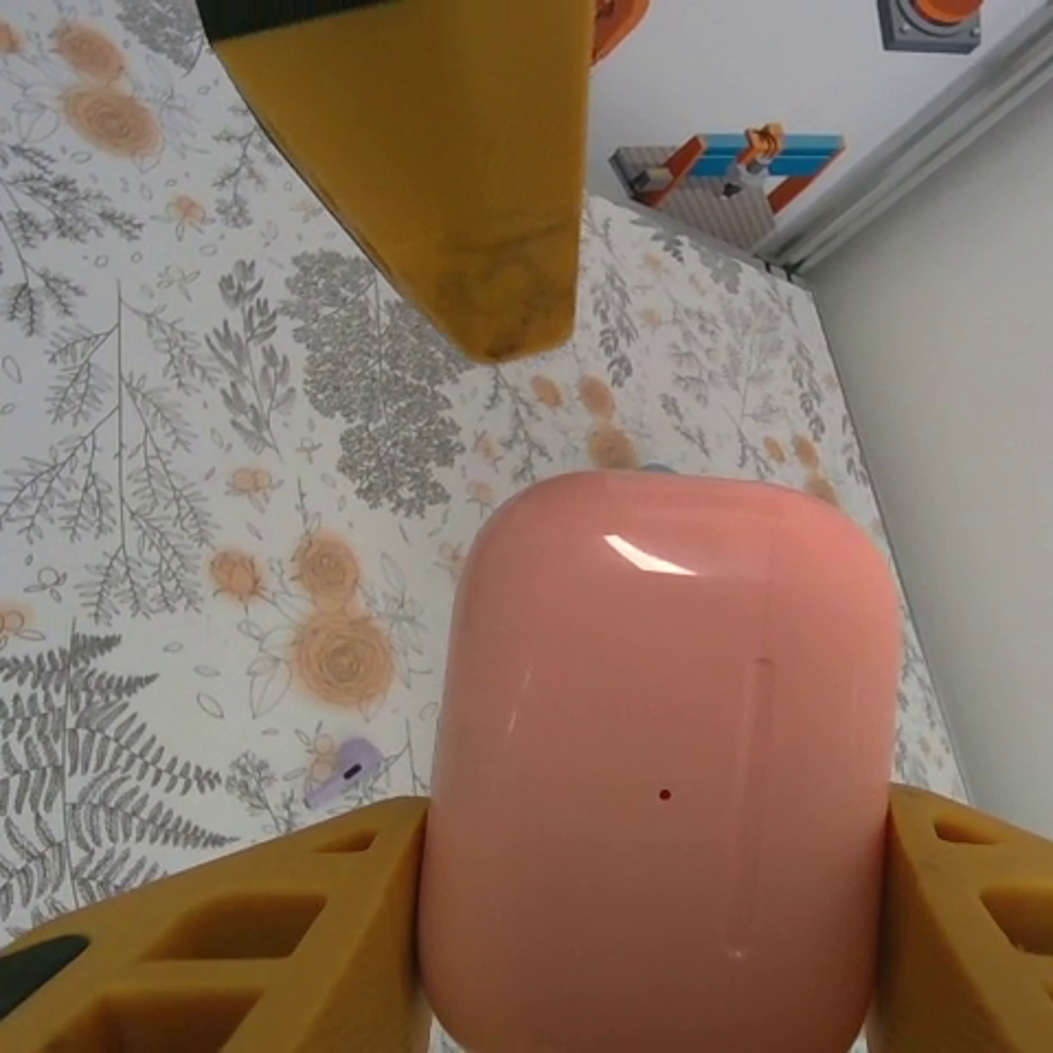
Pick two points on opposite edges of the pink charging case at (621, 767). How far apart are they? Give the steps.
True size ≈ 4.2 cm
Edge pixels: (438, 752), (886, 789)
Size in the image = √((886 - 438)² + (789 - 752)²) = 450 px
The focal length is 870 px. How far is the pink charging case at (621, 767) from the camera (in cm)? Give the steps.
Distance from the camera = focal length × true size / size in the image = 870 × 4.2 / 450 = 8.1 cm
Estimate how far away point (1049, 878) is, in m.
0.07
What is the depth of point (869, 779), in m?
0.08
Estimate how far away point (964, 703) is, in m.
0.70
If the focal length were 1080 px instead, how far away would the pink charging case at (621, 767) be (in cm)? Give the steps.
Distance from the camera = focal length × true size / size in the image = 1080 × 4.2 / 450 = 10.1 cm
